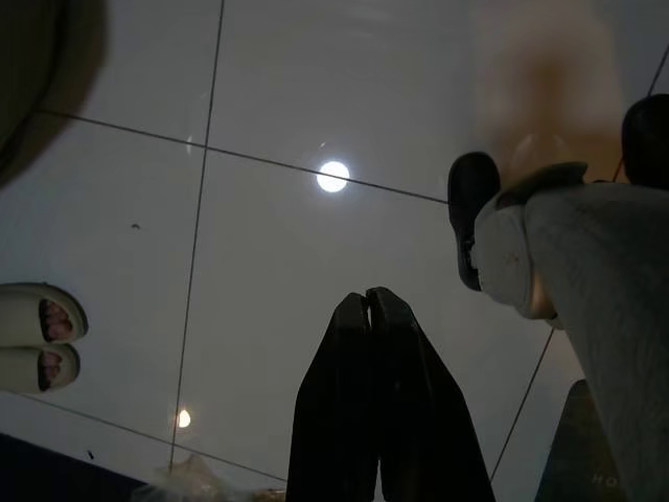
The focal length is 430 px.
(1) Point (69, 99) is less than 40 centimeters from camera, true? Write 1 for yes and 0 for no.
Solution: 0
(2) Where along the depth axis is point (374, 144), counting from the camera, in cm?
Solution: 61.3
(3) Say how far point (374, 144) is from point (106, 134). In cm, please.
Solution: 45.3
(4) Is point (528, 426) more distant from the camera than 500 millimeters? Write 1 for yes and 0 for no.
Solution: 1
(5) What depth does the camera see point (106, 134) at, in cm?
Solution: 70.5
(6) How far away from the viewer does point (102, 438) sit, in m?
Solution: 0.872
